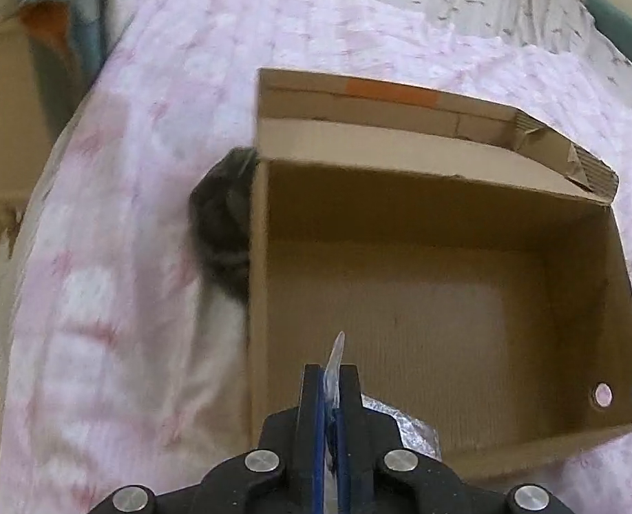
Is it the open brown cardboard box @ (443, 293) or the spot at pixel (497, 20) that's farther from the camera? Of the open brown cardboard box @ (443, 293) and the spot at pixel (497, 20), the more remote from the camera is the spot at pixel (497, 20).
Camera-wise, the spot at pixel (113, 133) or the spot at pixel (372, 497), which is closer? Of the spot at pixel (113, 133) and the spot at pixel (372, 497), the shallower in depth is the spot at pixel (372, 497).
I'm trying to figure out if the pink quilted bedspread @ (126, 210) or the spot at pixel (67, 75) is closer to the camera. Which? Comparing how far the pink quilted bedspread @ (126, 210) and the spot at pixel (67, 75) are from the camera, the nearer is the pink quilted bedspread @ (126, 210).
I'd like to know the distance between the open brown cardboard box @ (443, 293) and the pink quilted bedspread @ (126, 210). As the crow flies, the open brown cardboard box @ (443, 293) to the pink quilted bedspread @ (126, 210) is 27.9 cm.
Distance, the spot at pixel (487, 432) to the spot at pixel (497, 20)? The spot at pixel (487, 432) and the spot at pixel (497, 20) are 115.3 cm apart.
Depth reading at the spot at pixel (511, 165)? The depth of the spot at pixel (511, 165) is 32.7 cm.
